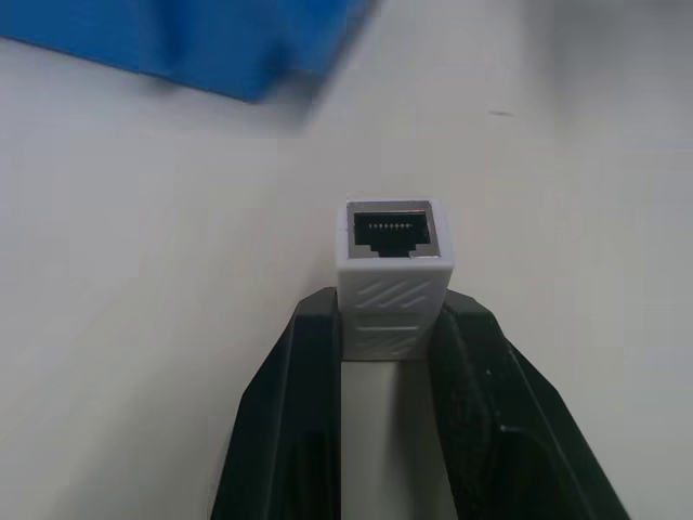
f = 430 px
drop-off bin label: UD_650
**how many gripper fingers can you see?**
there are two gripper fingers.

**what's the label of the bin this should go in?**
it's UD_650

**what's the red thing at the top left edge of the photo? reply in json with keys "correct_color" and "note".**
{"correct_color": "blue", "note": "the thing at the top left is blue, not red"}

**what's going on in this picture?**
a dark gripper is holding a small white network coupler with its socket facing up, over a pale surface with something blue in the corner.

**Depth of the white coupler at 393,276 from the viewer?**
Approximately 74 mm.

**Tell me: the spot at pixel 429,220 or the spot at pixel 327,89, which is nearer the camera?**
The spot at pixel 429,220.

